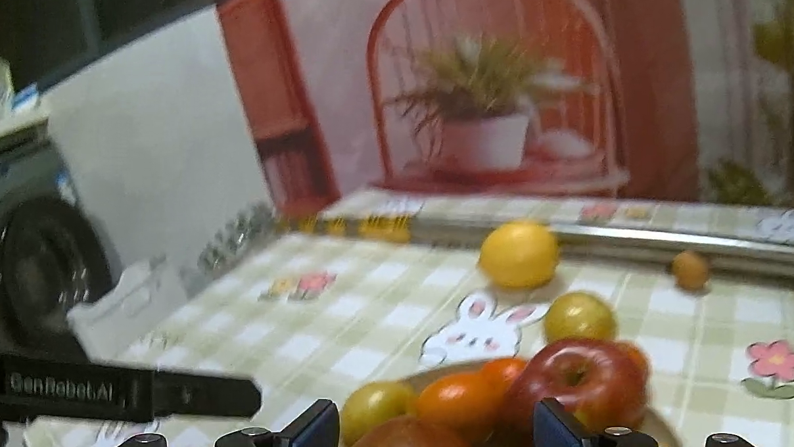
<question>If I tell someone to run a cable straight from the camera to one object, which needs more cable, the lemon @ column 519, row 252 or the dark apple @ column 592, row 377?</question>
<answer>the lemon</answer>
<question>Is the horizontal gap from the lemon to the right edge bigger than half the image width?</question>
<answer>no</answer>
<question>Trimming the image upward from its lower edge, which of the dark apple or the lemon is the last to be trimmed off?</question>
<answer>the lemon</answer>
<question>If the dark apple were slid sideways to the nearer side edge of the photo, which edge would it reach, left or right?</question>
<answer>right</answer>
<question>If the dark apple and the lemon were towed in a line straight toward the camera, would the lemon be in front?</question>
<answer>no</answer>
